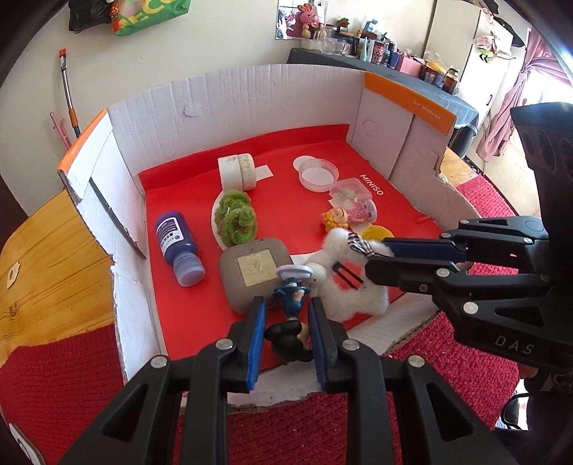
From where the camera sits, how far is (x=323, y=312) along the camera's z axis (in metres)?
0.104

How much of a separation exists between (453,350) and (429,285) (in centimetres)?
10.5

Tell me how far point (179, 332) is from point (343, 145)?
275 mm

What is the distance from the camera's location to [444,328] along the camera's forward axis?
5.56 inches

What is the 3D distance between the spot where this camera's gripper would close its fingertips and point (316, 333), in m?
0.042

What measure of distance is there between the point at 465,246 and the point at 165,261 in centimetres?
20.1

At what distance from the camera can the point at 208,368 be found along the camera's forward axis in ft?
0.212

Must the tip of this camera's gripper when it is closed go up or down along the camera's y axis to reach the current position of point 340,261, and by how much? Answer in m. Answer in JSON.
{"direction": "up", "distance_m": 0.026}

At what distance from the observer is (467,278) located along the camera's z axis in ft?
0.246

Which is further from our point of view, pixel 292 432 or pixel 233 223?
pixel 233 223

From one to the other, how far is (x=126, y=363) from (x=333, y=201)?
0.200 m

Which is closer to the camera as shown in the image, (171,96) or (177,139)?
(171,96)

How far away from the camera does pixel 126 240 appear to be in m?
0.136

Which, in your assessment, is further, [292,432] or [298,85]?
[298,85]

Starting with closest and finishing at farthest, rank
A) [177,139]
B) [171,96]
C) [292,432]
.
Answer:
[292,432], [171,96], [177,139]

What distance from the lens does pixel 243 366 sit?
0.235 ft

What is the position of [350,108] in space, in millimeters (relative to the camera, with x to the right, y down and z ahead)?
(78, -173, 224)

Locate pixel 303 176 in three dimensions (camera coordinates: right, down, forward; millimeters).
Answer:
(17, -75, 220)

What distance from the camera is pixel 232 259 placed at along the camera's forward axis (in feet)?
0.459

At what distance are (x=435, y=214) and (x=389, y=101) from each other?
0.132 m

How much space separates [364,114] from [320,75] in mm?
78

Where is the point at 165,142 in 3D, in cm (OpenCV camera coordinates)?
(-11.7, -10.2, 17.0)

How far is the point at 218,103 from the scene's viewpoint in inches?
6.67

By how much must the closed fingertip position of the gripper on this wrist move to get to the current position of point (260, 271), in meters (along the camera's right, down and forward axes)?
(-0.016, -0.020, 0.005)

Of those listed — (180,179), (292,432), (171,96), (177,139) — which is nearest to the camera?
(292,432)

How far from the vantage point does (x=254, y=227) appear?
0.508 ft

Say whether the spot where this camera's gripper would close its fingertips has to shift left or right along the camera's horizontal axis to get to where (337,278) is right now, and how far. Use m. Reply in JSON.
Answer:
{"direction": "right", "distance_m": 0.033}
